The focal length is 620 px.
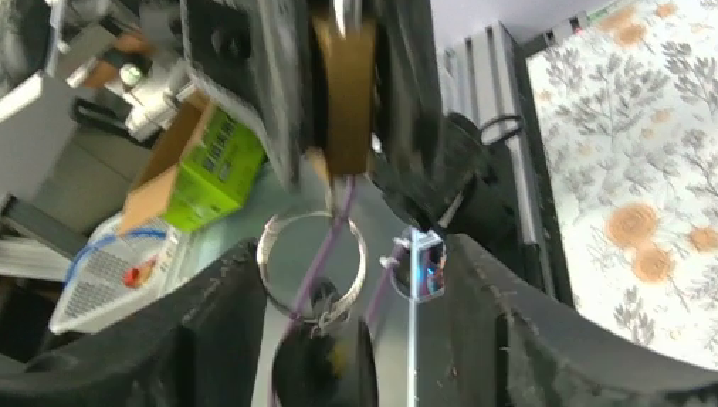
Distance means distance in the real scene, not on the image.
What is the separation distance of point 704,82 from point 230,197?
60.3 centimetres

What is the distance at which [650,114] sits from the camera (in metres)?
0.519

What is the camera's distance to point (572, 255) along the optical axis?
49.2cm

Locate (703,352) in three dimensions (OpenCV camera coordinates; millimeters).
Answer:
(217, 94, 390)

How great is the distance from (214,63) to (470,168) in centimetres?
34.7

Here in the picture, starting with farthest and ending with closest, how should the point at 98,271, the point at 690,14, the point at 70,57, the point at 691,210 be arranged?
the point at 98,271, the point at 70,57, the point at 690,14, the point at 691,210

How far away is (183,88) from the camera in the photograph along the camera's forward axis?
4.510 feet

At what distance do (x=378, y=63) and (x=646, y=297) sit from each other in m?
0.397

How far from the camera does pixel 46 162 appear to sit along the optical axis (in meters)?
2.296

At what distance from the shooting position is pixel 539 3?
0.724 m

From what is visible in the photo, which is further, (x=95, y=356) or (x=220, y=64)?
(x=220, y=64)

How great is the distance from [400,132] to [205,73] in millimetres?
72

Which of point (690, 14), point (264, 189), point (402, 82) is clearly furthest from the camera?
point (264, 189)

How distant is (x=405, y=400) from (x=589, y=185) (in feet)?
0.782

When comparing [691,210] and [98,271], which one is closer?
[691,210]

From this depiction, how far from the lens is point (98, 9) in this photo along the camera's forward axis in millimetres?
739

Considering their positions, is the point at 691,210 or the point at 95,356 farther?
the point at 691,210

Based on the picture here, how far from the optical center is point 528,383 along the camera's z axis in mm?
75

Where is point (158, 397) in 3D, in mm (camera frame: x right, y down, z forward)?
(-23, 22, 71)

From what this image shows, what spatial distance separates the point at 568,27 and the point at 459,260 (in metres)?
0.636

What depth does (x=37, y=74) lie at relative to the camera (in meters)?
0.617

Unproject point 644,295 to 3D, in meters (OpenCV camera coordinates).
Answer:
(0.202, 0.065, 0.436)

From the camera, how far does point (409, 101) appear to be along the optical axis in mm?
98
